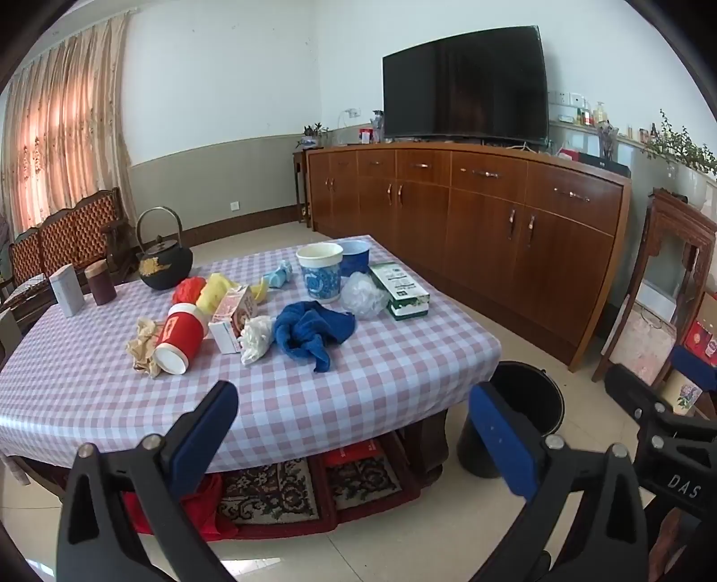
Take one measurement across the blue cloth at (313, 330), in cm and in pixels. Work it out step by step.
Actual size ≈ 8.5 cm
Edges: (282, 310), (335, 345)
Apparent size = √((335 - 282)² + (345 - 310)²) = 64 px
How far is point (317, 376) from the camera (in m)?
0.306
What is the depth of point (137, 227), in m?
0.505
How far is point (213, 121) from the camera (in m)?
1.955
